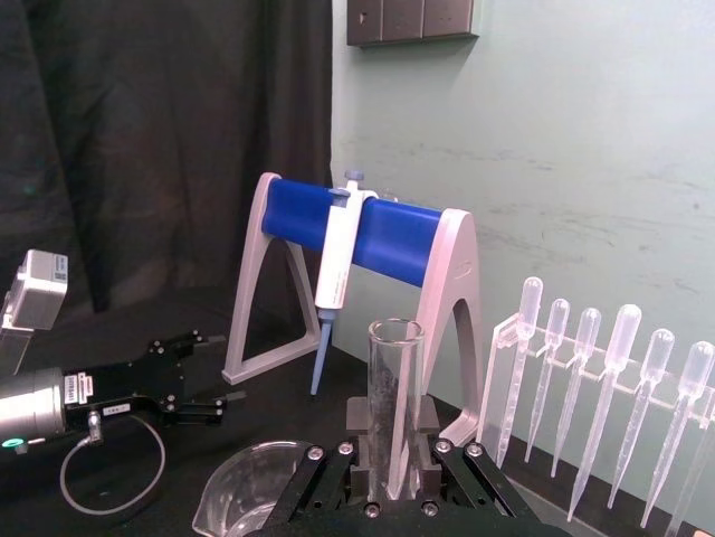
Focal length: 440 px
So how far away from us is the point at [82, 48] in this picture? [cm]
=> 66.2 centimetres
I want to know how far the point at [218, 437] is from the camera. [cm]
=> 49.9 centimetres
What's the range from the camera to the point at [482, 205]? [cm]
=> 79.1 centimetres
Tell me the distance between the camera and the point at [358, 238]. [cm]
=> 44.5 centimetres
Out of the point at [400, 165] and the point at [140, 84], which one is the farther away?
=> the point at [400, 165]
